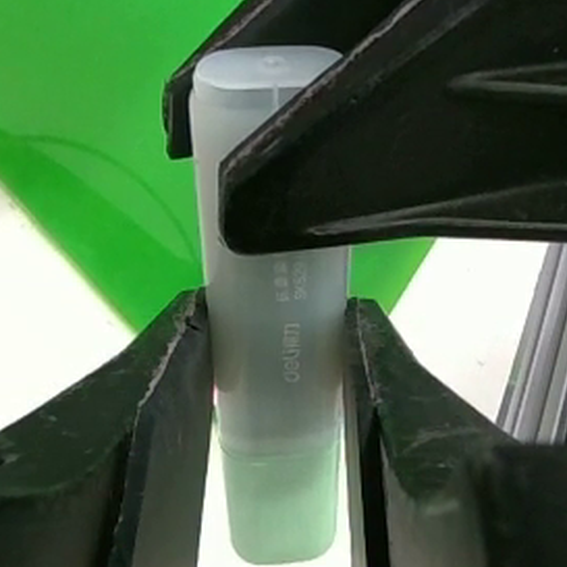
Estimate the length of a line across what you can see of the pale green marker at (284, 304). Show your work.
True size: about 2.4 cm
Edges: (208, 308), (345, 302)
Apparent size = sqrt((345 - 208)^2 + (308 - 302)^2) = 137 px
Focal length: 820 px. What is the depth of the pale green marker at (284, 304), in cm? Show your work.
Depth = focal length * true size / apparent size = 820 * 2.4 / 137 = 14.4 cm
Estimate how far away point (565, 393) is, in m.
0.424
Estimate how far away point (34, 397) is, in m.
0.252
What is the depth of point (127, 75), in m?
0.301
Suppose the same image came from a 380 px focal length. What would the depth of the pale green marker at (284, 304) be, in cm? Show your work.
Depth = focal length * true size / apparent size = 380 * 2.4 / 137 = 6.7 cm
